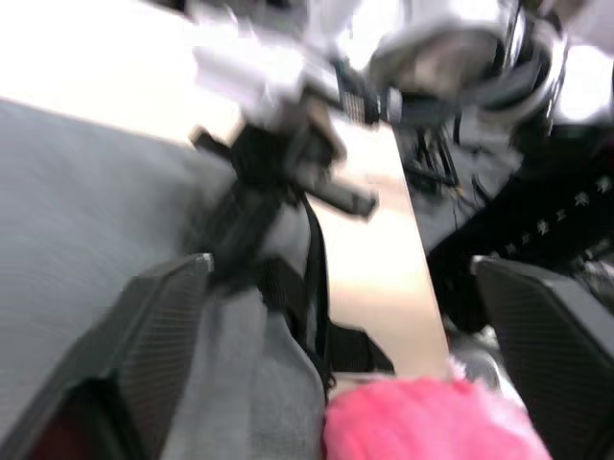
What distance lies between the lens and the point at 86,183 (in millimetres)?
201

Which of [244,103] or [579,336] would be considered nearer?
[579,336]

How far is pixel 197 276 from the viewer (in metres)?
0.094

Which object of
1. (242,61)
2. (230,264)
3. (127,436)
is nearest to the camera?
(127,436)

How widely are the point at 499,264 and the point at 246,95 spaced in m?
0.102

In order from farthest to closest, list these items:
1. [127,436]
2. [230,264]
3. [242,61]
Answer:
[230,264] → [242,61] → [127,436]

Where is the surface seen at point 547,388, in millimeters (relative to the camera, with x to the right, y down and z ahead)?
(45, 30, 70)

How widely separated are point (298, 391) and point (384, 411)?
3.8cm

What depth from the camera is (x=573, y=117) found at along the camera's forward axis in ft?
0.881

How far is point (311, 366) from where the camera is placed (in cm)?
17.2

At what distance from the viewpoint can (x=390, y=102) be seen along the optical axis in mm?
173

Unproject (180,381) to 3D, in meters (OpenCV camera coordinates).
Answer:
(-0.027, 0.032, 0.079)

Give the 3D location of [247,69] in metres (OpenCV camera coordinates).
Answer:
(-0.021, -0.057, 0.132)

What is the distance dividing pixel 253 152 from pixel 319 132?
3.5cm

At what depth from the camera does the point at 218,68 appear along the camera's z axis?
0.449 ft

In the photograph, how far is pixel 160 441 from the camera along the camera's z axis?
0.068m

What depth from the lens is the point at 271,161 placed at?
0.599ft

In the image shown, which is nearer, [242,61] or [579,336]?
[579,336]

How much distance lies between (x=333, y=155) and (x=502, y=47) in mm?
97

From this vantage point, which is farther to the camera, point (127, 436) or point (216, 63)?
point (216, 63)

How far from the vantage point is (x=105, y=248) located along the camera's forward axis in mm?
180

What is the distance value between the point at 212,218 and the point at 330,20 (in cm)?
10.8

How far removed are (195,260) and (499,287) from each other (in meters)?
0.075
